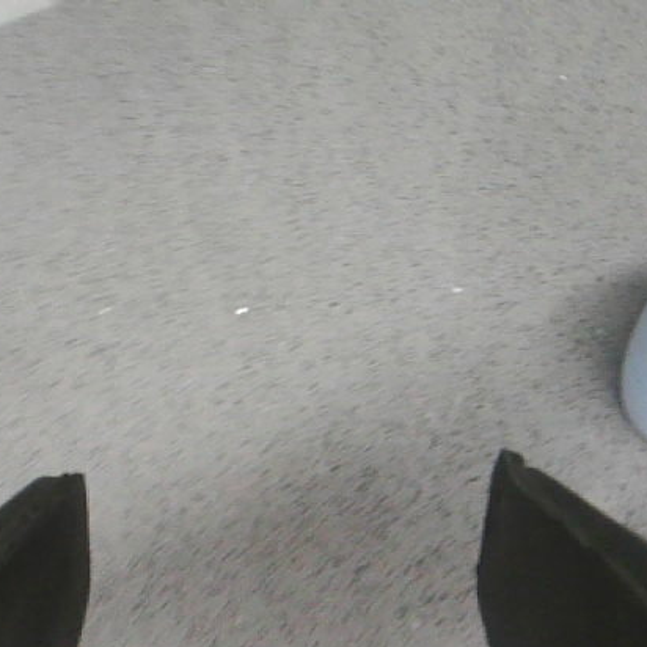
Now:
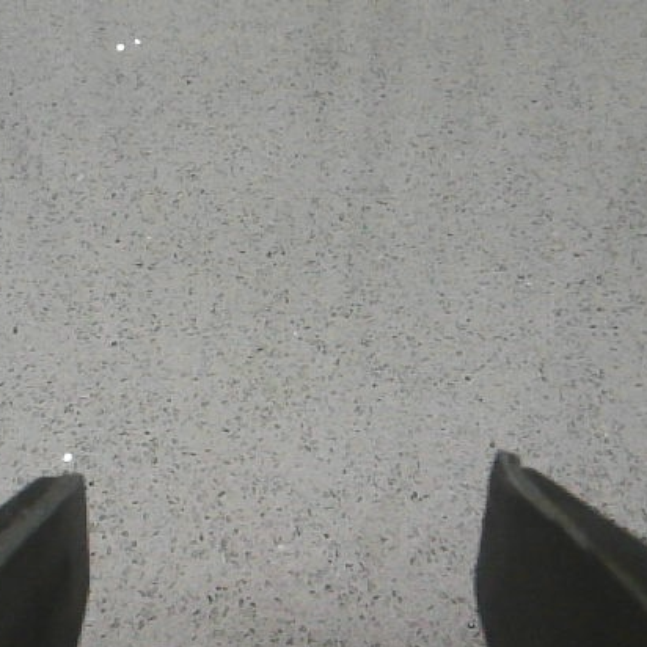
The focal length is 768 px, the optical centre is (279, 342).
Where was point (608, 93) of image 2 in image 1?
[412, 272]
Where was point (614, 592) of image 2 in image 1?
on the gripper
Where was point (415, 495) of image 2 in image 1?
out of view
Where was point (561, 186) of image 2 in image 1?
[379, 427]
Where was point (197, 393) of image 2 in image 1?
out of view
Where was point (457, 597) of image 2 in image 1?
out of view
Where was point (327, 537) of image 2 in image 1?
out of view
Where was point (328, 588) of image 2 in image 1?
out of view
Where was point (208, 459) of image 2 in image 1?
out of view
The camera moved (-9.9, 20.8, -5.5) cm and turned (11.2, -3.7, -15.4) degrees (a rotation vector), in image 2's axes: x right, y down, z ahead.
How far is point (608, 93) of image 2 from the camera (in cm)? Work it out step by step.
Match in image 1: (412, 272)
Lens distortion: small
Without the rotation = (412, 272) rotated by (-11.2, 3.7, 15.4) degrees = (458, 466)
Shift in y = 466 - 93 = 373 px
Pixels from centre = 466 - 342 = 124 px
Depth = (focal length · move down - pixels from centre · move ahead) / shift = (768 · 20.8 - 124 · (-5.5)) / 373 = (15974.4 - (-682)) / 373 = 16656.4 / 373 = 44.7 cm
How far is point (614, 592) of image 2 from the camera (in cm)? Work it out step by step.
Match in image 1: it moves with the camera, so can't triangulate
Depth ≈ 8.2 cm
